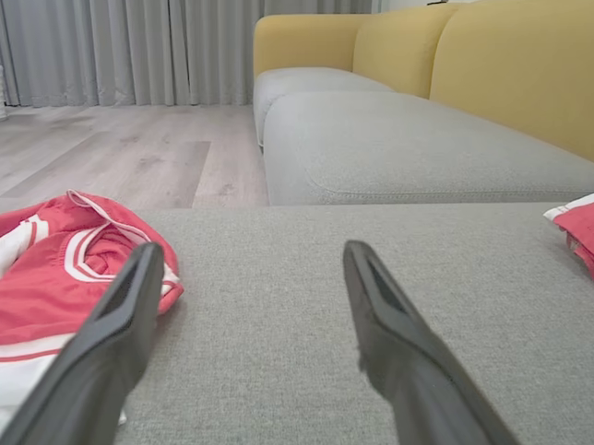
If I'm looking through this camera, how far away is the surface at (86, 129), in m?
2.778 metres from the camera.
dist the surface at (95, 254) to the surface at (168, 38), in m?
I'd say 3.692 metres.
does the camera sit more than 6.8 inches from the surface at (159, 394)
yes
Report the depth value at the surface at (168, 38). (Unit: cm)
Its depth is about 358.8 centimetres.
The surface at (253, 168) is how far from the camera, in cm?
I'd estimate 202.3 centimetres.
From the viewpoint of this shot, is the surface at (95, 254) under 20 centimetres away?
no
